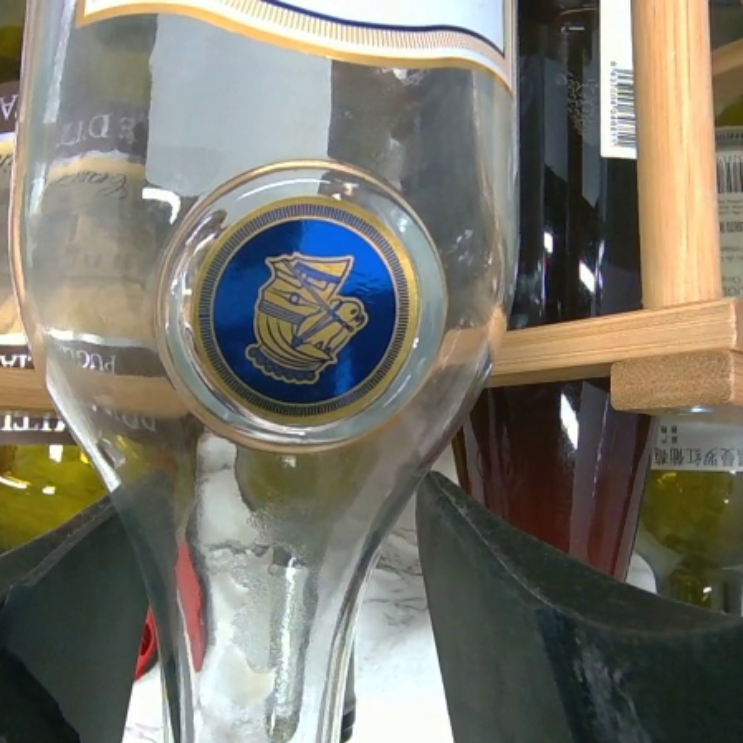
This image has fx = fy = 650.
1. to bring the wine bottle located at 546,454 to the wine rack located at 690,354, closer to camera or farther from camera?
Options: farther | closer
closer
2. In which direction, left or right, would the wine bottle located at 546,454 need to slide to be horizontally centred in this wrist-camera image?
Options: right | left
left
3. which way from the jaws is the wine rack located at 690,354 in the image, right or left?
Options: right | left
right
